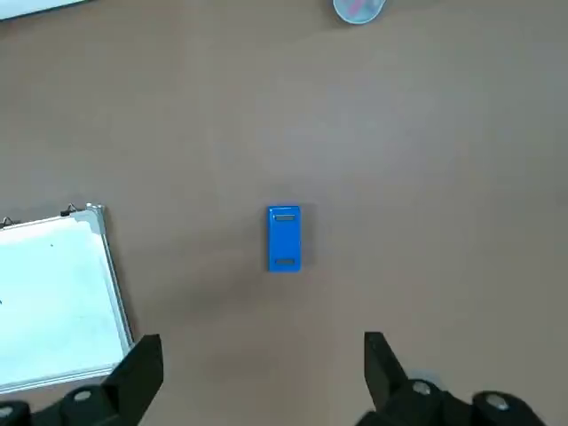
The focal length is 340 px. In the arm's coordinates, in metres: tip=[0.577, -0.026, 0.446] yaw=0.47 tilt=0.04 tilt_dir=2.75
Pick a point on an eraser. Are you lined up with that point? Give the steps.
Eraser: at (284, 237)
Going straight down, the gripper lands at: (287, 227)
Offset right in the image ≈ -0.005 m
Offset up in the image ≈ -0.017 m
Image right, in the arm's axes = (cos(yaw), sin(yaw)) = (cos(0.47), sin(0.47)) = (0.892, 0.453)
Image up, in the arm's axes = (-sin(yaw), cos(yaw)) = (-0.453, 0.892)
Move = offset right × image right + offset up × image up = -0.005 × (0.892, 0.453) + (-0.017) × (-0.453, 0.892) = (0.003, -0.017) m
New position = tip + move = (0.577, -0.026) + (0.003, -0.017) = (0.580, -0.043) m
Distance to move = √(0.003² + (-0.017)²) = 0.017 m
Lined up (within 0.02 m)? 0.017 < 0.02, so yes
